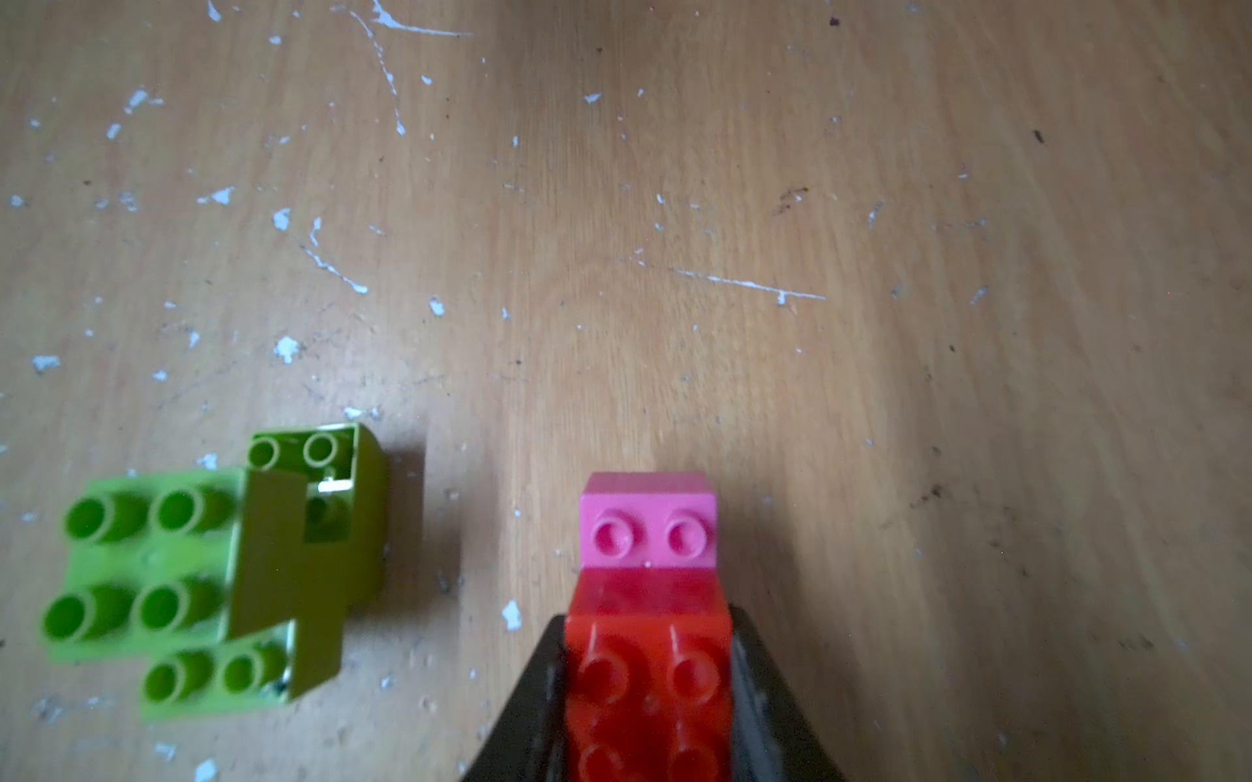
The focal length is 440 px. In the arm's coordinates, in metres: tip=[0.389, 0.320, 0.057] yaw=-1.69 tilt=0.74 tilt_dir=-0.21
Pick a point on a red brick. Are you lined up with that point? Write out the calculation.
Red brick: pixel (647, 682)
Going straight down, the gripper lands at: (633, 637)
Offset right in the image ≈ 0.000 m
Offset up in the image ≈ -0.003 m
Image right, in the arm's axes = (cos(yaw), sin(yaw)) = (cos(-1.69), sin(-1.69)) = (-0.119, -0.993)
Image up, in the arm's axes = (-sin(yaw), cos(yaw)) = (0.993, -0.119)
Move = offset right × image right + offset up × image up = 0.000 × (-0.119, -0.993) + (-0.003) × (0.993, -0.119) = (-0.003, 0.000) m
Target = tip + move = (0.389, 0.320) + (-0.003, 0.000) = (0.386, 0.320) m
Length of the move = √((-0.003)² + 0.000²) = 0.003 m
Lined up (within 0.02 m)? 0.003 < 0.02, so yes
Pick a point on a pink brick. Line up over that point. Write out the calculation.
Pink brick: pixel (650, 522)
Going straight down, the gripper lands at: (633, 637)
Offset right in the image ≈ 0.002 m
Offset up in the image ≈ 0.022 m
Image right, in the arm's axes = (cos(yaw), sin(yaw)) = (cos(-1.69), sin(-1.69)) = (-0.119, -0.993)
Image up, in the arm's axes = (-sin(yaw), cos(yaw)) = (0.993, -0.119)
Move = offset right × image right + offset up × image up = 0.002 × (-0.119, -0.993) + 0.022 × (0.993, -0.119) = (0.022, -0.005) m
Target = tip + move = (0.389, 0.320) + (0.022, -0.005) = (0.411, 0.315) m
Length of the move = √(0.022² + (-0.005)²) = 0.023 m
Already lined up (within 0.02 m)? 0.023 ≥ 0.02, so no
